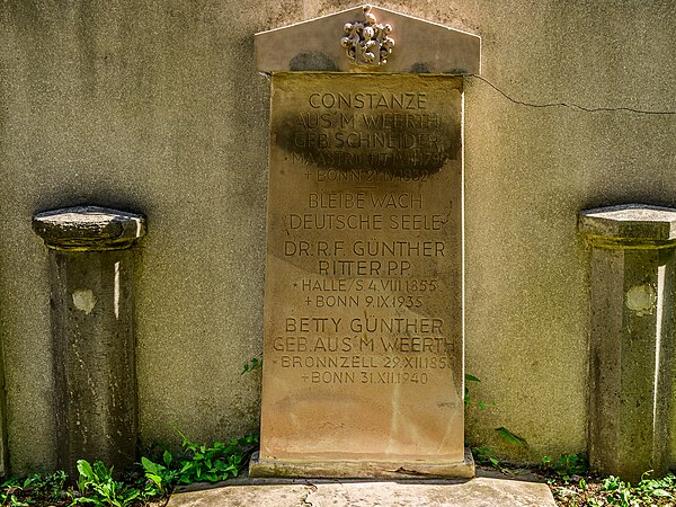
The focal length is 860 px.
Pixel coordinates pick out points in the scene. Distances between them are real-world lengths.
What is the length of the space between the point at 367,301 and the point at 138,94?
150 centimetres

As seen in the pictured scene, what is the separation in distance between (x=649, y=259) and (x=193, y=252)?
219 cm

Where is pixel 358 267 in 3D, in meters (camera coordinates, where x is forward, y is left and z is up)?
(3.93, -0.10, -0.06)

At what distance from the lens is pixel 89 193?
167 inches

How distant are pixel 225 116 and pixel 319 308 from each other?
1.05 meters

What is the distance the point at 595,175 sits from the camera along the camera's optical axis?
415cm

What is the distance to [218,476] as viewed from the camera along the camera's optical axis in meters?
4.05

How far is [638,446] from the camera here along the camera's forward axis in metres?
4.05

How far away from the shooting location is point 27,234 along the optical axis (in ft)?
14.0

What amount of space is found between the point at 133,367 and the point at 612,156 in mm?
2560

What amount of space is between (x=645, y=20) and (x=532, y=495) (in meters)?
2.29

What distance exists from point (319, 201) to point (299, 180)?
0.13 meters

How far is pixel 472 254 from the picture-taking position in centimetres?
423

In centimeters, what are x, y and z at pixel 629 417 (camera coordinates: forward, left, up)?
(404, -139, -79)

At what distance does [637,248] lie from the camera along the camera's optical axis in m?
3.91

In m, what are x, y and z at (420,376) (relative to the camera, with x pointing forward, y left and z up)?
(3.96, -0.38, -0.57)

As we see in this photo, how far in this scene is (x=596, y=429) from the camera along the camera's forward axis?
4.17 meters

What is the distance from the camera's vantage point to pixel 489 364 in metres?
4.31
